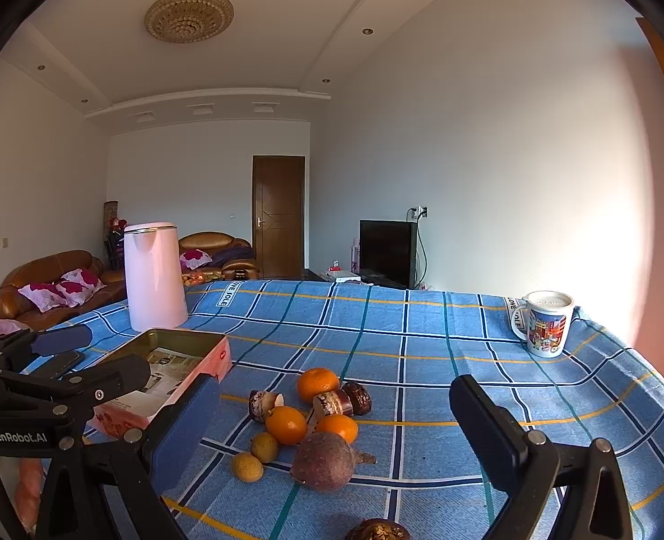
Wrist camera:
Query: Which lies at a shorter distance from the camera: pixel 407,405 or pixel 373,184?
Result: pixel 407,405
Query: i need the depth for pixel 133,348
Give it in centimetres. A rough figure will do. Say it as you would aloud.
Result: thirty-two centimetres
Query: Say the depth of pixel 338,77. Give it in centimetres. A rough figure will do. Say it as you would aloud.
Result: two hundred eighty-five centimetres
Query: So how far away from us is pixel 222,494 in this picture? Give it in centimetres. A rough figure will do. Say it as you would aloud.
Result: fifteen centimetres
